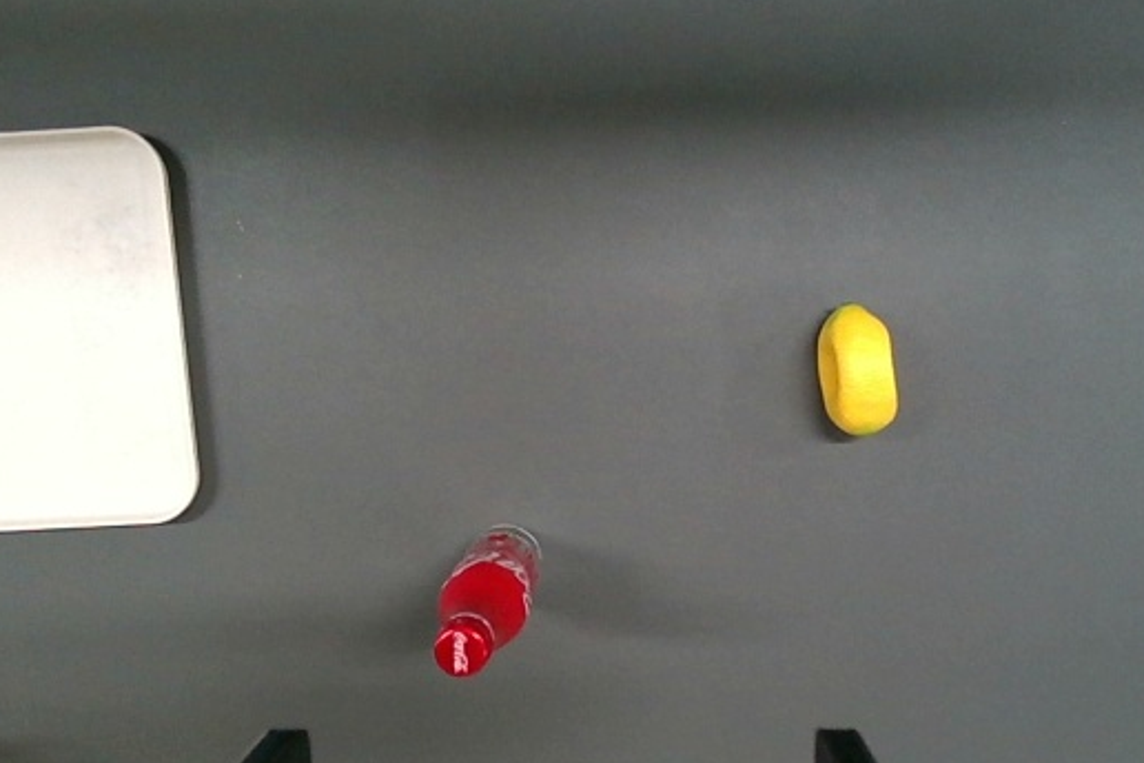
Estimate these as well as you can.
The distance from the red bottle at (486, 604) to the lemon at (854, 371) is 272 millimetres.
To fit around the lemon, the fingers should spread 54 millimetres.
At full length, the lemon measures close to 88 millimetres.
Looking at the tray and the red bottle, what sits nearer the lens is the red bottle.
